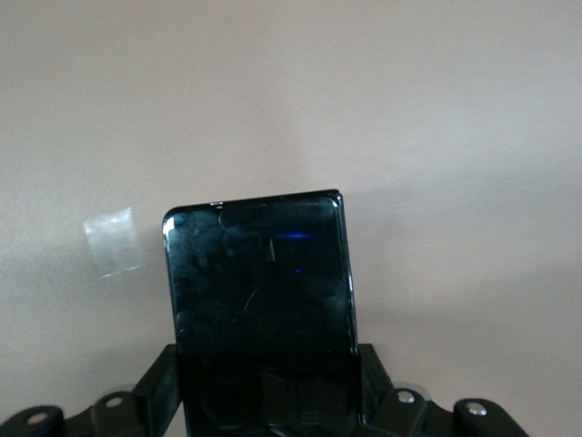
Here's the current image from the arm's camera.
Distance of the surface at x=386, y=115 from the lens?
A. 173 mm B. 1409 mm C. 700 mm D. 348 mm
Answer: A.
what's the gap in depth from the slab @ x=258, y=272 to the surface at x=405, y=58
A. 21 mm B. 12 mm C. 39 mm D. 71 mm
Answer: C.
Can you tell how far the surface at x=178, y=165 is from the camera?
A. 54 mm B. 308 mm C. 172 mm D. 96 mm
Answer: C.
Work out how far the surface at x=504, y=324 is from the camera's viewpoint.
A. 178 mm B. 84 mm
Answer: A.
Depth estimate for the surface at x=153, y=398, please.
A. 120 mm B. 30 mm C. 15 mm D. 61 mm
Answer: A.
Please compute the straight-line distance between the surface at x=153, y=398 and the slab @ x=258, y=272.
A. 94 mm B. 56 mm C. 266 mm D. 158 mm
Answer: B.
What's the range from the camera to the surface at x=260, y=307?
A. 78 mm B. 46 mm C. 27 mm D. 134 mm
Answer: D.
